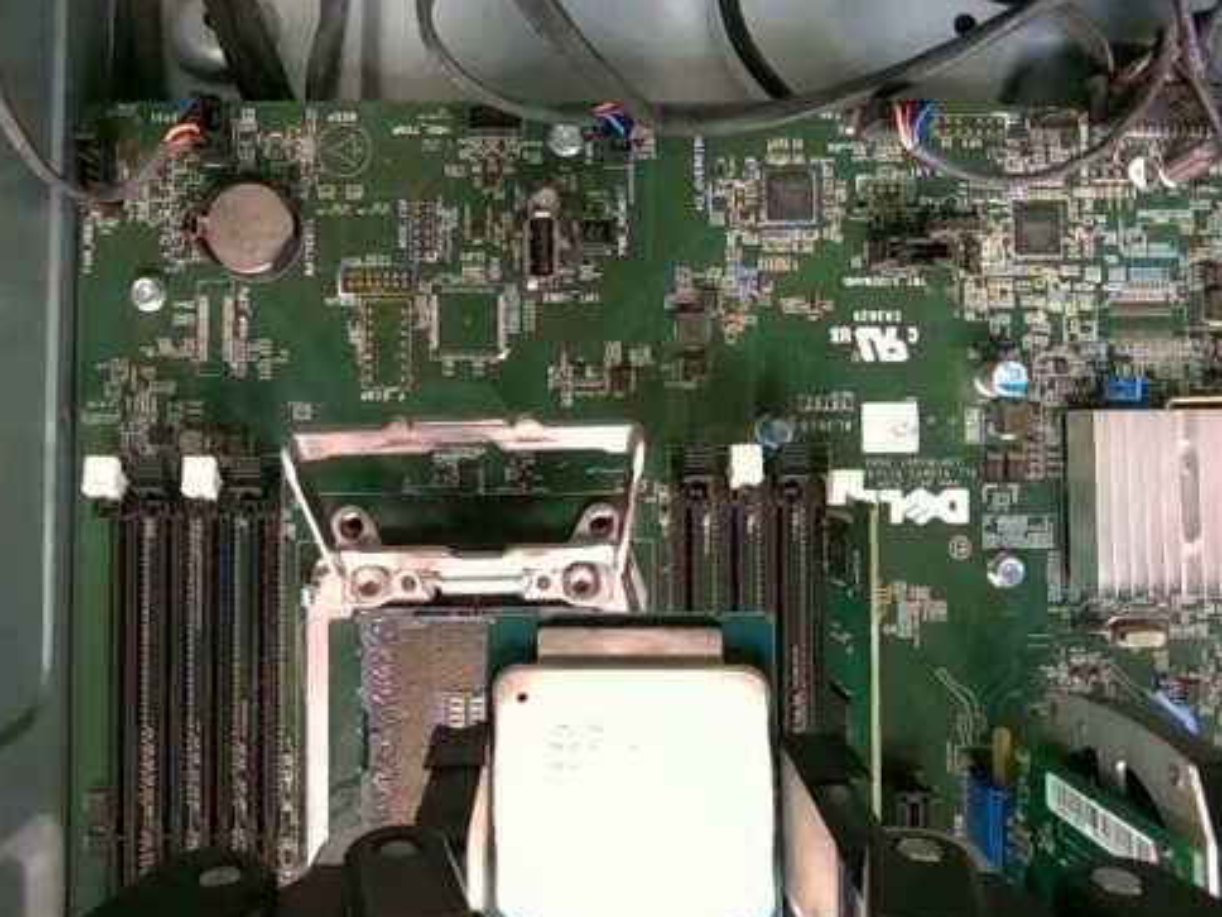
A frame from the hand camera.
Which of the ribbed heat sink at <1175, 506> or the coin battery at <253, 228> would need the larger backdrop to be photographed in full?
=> the ribbed heat sink
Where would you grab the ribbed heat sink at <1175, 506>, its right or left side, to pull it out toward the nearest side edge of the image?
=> right
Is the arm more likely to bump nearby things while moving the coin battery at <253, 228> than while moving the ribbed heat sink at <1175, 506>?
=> no
